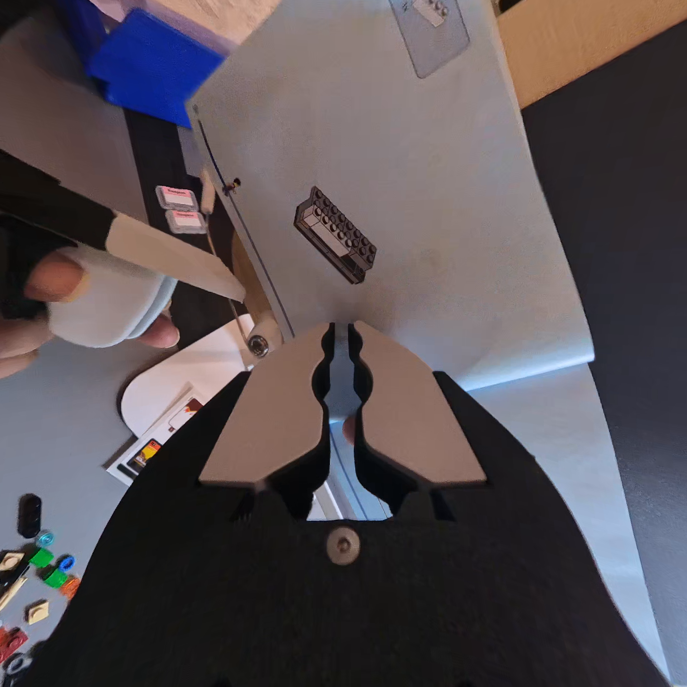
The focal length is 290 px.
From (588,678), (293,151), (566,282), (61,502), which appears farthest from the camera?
(61,502)

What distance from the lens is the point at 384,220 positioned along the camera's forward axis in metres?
0.115

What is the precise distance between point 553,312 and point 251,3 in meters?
0.416

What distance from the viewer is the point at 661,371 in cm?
11.0

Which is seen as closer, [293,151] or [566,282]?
[566,282]

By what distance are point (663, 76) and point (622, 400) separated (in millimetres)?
110

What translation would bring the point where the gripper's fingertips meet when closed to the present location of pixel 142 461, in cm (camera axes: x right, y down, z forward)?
(-15.9, 10.2, 8.4)

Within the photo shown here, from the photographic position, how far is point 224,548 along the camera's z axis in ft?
0.161

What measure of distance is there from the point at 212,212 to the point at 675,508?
0.409 metres

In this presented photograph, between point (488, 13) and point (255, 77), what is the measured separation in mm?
91

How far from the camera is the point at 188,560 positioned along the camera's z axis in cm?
4.8

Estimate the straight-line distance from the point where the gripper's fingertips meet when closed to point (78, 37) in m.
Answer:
0.332

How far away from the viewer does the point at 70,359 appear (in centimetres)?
21.2

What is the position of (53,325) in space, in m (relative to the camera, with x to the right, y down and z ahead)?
(-0.115, -0.007, 0.114)

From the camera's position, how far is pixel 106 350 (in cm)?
22.9

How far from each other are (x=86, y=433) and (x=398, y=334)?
23.9 centimetres

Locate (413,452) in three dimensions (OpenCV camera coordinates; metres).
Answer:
(0.017, 0.026, 0.069)

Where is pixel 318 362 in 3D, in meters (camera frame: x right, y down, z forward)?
(-0.008, 0.007, 0.100)

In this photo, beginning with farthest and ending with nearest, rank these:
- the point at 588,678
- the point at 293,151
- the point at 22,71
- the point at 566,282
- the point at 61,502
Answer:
1. the point at 22,71
2. the point at 61,502
3. the point at 293,151
4. the point at 566,282
5. the point at 588,678

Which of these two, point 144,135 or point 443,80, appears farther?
point 144,135

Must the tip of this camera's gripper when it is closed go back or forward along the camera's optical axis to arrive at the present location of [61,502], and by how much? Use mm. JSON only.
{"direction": "forward", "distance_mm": 50}

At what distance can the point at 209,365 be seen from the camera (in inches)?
11.09

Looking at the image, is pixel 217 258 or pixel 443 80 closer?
pixel 443 80

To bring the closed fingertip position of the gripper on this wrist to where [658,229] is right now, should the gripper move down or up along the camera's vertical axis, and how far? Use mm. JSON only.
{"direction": "up", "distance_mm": 31}

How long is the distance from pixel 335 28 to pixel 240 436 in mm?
149

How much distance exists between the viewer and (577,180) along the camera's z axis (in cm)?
10.3

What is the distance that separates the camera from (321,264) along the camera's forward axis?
5.15 inches
